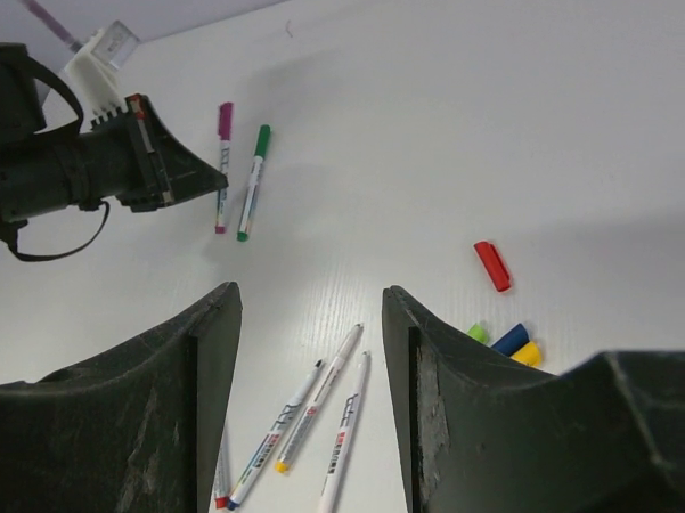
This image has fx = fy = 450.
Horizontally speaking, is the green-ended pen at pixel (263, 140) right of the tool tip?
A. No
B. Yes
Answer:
A
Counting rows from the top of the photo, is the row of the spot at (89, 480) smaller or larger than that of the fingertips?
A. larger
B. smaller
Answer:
A
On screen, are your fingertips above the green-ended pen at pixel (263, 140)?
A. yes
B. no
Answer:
B
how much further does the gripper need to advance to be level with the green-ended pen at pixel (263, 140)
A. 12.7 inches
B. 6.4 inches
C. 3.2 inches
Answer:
A
